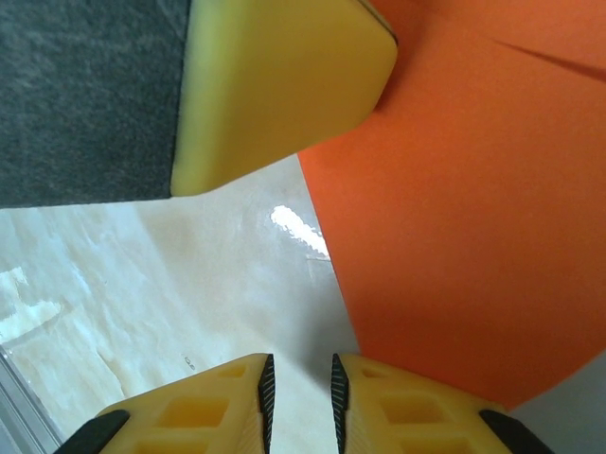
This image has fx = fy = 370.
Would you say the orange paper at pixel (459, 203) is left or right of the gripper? The answer is right.
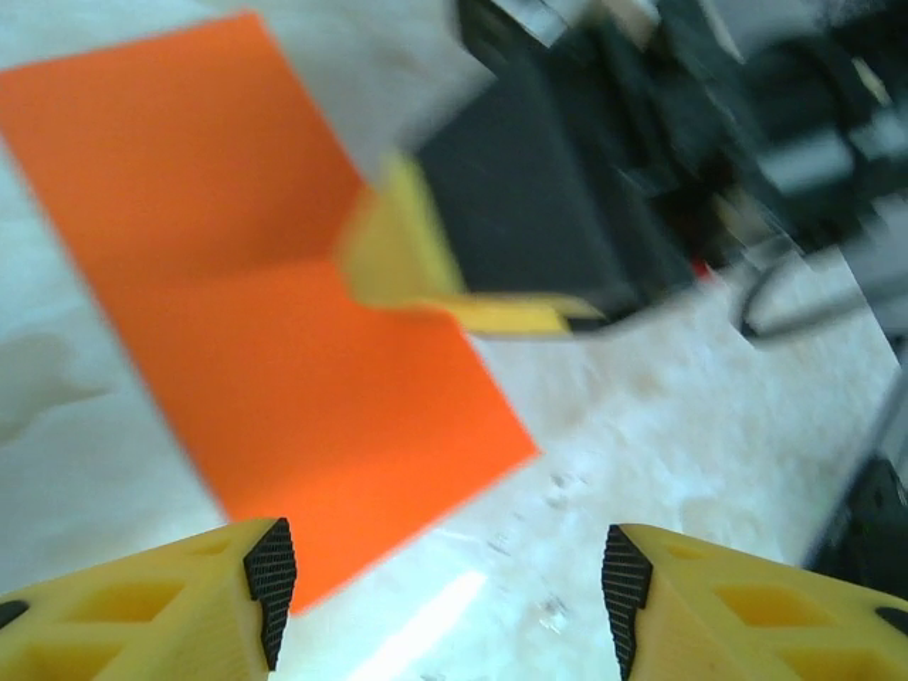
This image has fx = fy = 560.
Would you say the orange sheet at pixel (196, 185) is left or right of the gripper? The answer is left.
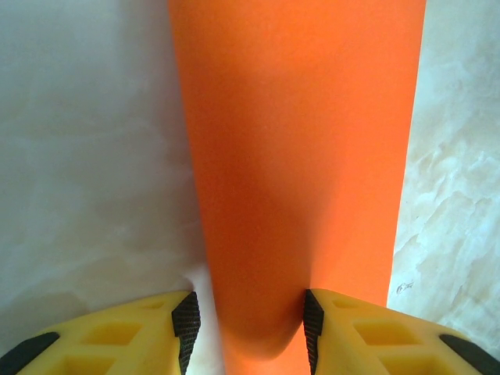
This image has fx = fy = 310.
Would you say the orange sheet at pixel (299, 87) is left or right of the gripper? The answer is right.
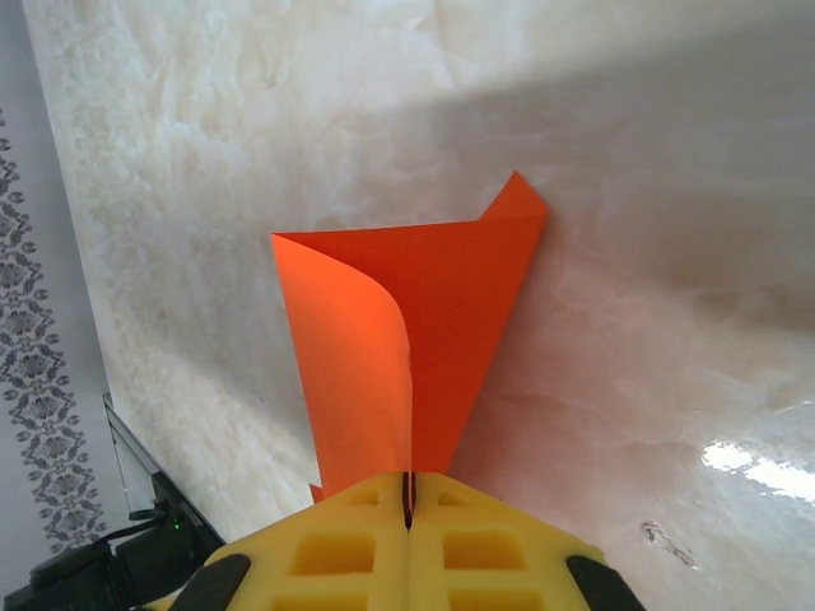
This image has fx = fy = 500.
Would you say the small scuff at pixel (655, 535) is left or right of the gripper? The answer is right.
